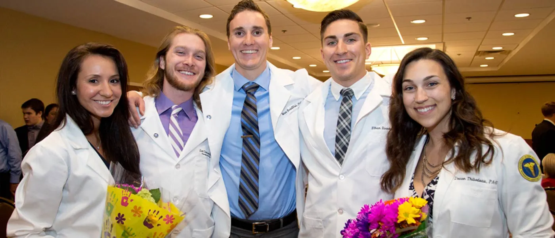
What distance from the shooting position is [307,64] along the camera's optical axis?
43.3ft

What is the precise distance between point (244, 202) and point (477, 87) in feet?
50.7

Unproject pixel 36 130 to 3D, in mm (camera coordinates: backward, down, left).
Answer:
(-5875, 163, 3353)

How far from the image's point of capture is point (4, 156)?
532 centimetres

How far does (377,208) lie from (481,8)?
5.78m

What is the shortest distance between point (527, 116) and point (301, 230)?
15.4 meters

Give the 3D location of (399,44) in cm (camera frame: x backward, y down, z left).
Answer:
(-938, -165, -272)

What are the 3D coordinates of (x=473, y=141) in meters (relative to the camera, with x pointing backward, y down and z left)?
(-1.80, 0.10, -0.83)

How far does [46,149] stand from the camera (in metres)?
1.73

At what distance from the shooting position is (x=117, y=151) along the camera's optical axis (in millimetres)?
2053

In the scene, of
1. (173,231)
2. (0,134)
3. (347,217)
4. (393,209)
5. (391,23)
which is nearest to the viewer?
(393,209)

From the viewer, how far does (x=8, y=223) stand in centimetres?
173

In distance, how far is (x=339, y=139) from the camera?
7.76 feet

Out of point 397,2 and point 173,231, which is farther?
point 397,2

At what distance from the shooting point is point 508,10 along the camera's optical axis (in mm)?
6281

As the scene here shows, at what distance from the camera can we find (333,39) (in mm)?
2529

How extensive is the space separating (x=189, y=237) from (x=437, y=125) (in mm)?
1381

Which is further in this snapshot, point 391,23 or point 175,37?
point 391,23

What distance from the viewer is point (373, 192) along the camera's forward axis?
2.23 meters

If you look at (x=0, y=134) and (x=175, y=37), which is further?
(x=0, y=134)

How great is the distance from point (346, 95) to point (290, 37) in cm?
628

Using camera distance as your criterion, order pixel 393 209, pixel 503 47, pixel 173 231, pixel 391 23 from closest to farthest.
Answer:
pixel 393 209 → pixel 173 231 → pixel 391 23 → pixel 503 47

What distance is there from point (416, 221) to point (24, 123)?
6529 mm
